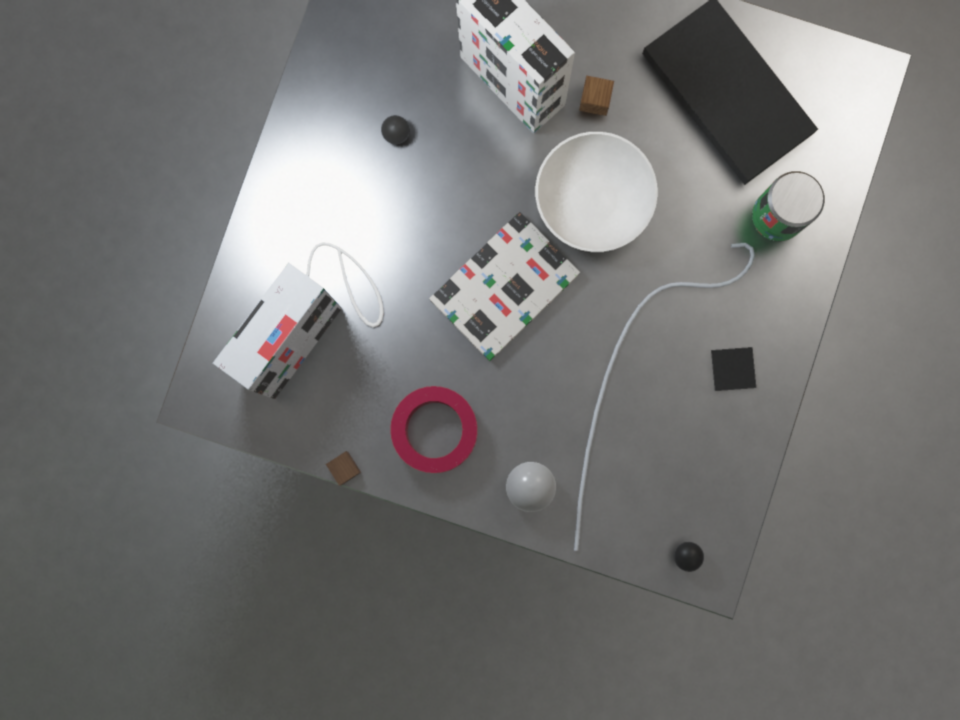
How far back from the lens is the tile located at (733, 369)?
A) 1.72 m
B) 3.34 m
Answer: A
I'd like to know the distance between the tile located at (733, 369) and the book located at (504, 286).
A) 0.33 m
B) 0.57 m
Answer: A
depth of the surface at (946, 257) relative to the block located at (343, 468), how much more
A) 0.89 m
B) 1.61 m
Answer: A
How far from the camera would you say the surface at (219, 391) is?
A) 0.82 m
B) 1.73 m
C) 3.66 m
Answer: B
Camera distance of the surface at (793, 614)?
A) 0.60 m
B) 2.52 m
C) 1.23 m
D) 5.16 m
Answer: B
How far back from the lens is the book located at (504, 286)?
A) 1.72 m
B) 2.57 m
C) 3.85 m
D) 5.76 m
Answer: A
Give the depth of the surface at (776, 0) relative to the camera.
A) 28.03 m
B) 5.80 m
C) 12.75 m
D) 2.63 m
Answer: D
